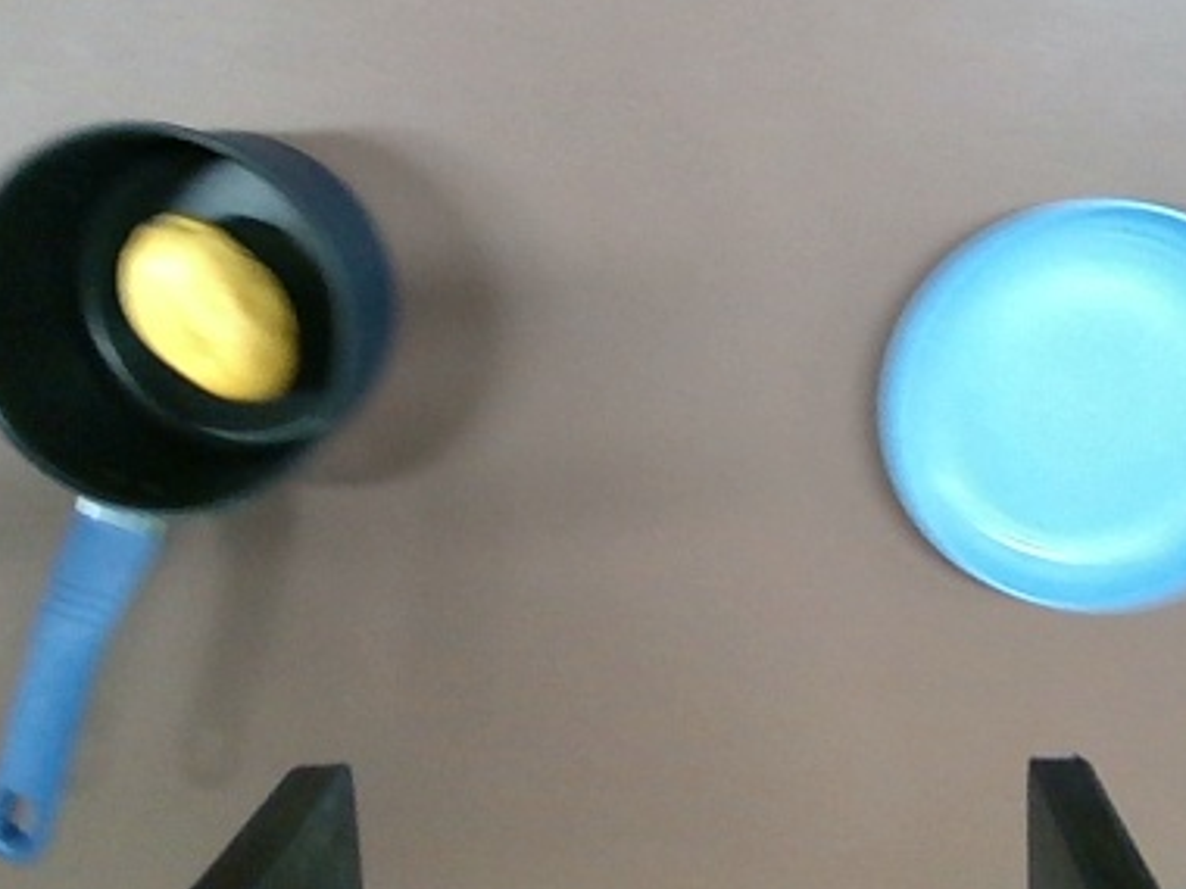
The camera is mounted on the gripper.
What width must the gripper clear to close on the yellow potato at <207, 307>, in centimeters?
That'd be about 6.1cm.
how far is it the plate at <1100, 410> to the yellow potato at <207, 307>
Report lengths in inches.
16.2in or so.
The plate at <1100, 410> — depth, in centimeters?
57.8cm, roughly.
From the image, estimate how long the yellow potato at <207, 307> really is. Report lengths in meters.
It's about 0.091m long.
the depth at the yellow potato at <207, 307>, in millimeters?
Close to 529mm.
